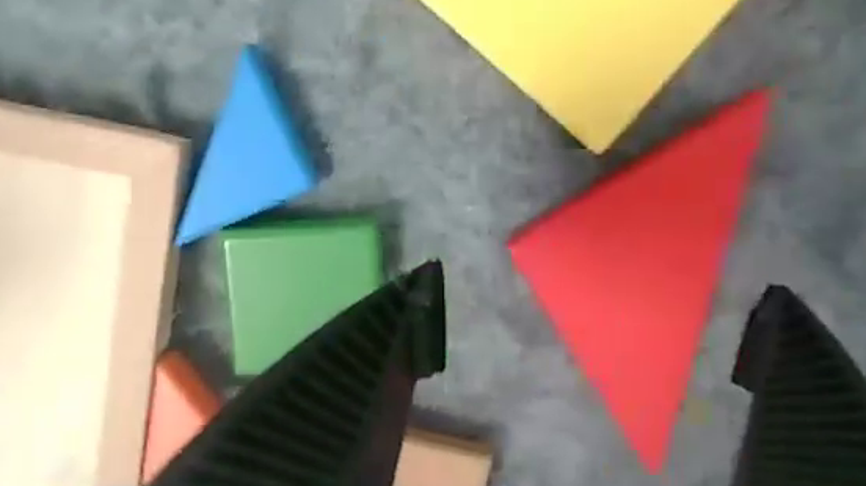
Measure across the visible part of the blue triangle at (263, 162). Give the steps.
Real size: about 2.4 cm
Endpoints: (209, 143), (315, 182)
Size in the image = sqrt((315 - 209)^2 + (182 - 143)^2) = 113 px
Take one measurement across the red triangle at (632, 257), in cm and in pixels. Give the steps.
Real size: about 4.5 cm
Endpoints: (527, 225), (716, 283)
Size in the image = sqrt((716 - 527)^2 + (283 - 225)^2) = 198 px
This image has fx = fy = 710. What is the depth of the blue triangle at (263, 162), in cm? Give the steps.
Depth = focal length * real size / size in the image = 710 * 2.4 / 113 = 15.1 cm
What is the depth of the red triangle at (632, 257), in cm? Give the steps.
Depth = focal length * real size / size in the image = 710 * 4.5 / 198 = 16.1 cm
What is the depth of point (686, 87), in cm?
16.4
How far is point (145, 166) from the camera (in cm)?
15.5
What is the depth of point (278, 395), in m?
0.091
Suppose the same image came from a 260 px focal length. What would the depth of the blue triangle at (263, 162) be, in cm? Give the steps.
Depth = focal length * real size / size in the image = 260 * 2.4 / 113 = 5.5 cm
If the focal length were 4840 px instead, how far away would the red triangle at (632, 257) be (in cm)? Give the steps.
Depth = focal length * real size / size in the image = 4840 * 4.5 / 198 = 110.0 cm
